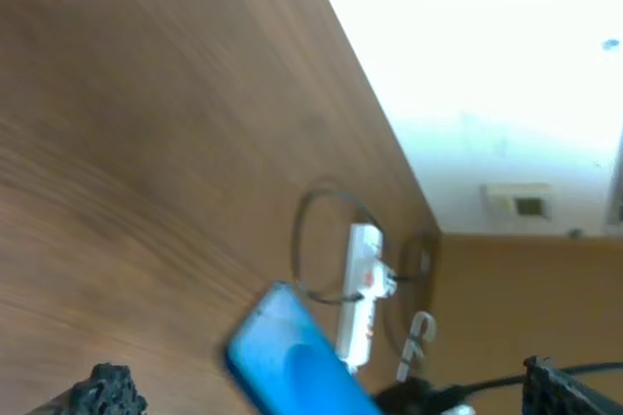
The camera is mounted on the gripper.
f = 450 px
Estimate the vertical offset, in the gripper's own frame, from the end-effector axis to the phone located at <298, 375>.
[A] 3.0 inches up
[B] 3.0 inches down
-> [B] 3.0 inches down
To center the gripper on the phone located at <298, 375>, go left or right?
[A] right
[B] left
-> [B] left
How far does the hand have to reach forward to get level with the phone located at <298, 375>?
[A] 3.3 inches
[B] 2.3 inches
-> [A] 3.3 inches
